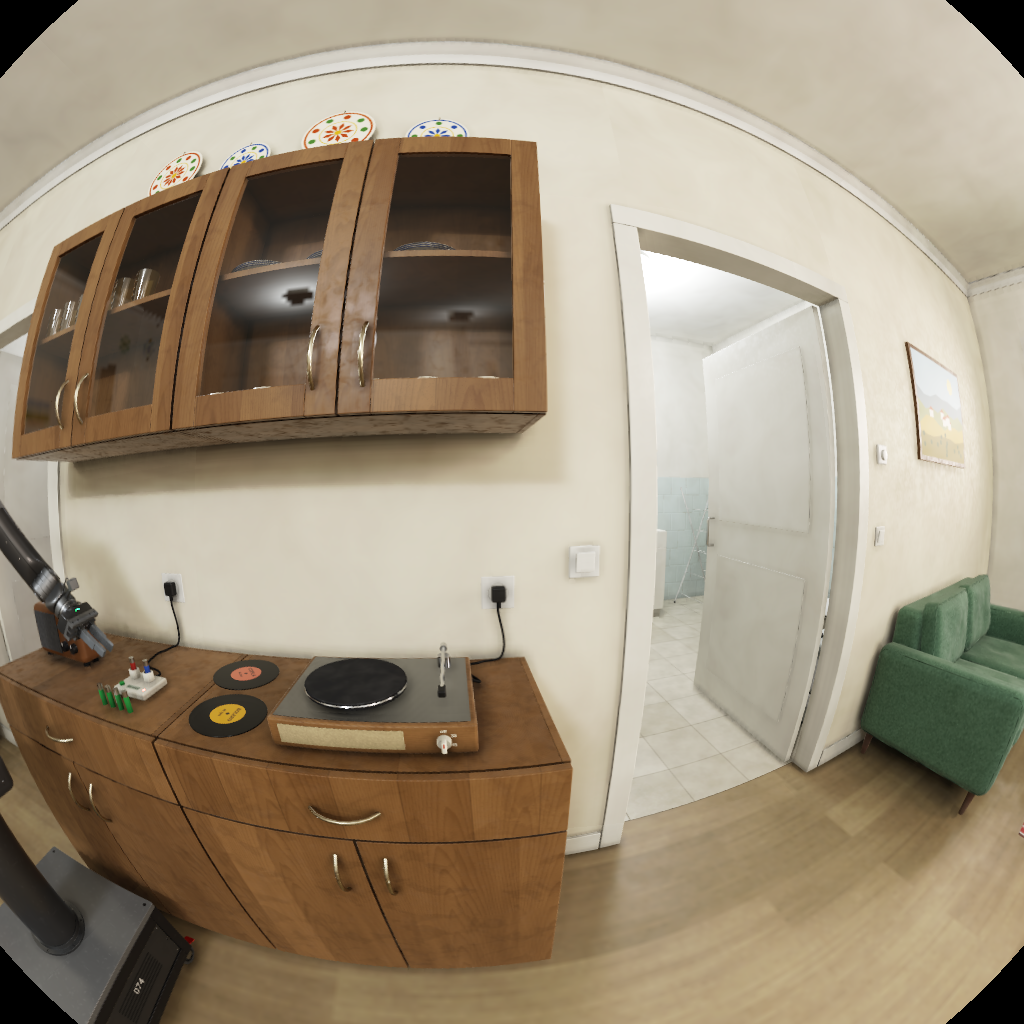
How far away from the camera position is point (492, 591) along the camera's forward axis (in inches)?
37.78

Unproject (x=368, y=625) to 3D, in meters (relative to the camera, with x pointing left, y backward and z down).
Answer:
(0.360, -0.945, 0.285)

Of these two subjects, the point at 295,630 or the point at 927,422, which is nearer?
the point at 295,630

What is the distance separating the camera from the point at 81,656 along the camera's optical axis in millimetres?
560

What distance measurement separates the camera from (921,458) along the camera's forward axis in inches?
48.46

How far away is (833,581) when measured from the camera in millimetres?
1290

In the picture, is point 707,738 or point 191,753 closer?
point 191,753

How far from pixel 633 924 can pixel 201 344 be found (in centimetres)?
186.3

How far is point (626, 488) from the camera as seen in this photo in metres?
1.019

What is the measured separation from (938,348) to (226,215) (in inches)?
129.01

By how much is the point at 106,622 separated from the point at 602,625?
62.46 inches

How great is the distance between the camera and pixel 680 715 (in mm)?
1969

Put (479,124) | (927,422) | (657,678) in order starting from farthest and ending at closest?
(657,678), (927,422), (479,124)

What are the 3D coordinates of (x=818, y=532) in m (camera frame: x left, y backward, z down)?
(-1.276, -1.347, 0.085)

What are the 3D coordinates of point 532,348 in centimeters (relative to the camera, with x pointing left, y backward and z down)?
(-3.7, -68.4, -29.3)

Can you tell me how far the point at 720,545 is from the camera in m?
2.104

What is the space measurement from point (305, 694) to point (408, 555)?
42.0 centimetres

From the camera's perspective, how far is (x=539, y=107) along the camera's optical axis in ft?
2.978

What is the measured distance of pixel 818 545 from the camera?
52.96 inches

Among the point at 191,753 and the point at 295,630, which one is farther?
the point at 295,630

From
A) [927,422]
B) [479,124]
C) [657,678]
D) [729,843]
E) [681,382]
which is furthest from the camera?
[681,382]

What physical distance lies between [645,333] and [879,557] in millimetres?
1408

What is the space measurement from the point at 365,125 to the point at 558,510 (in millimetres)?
1381
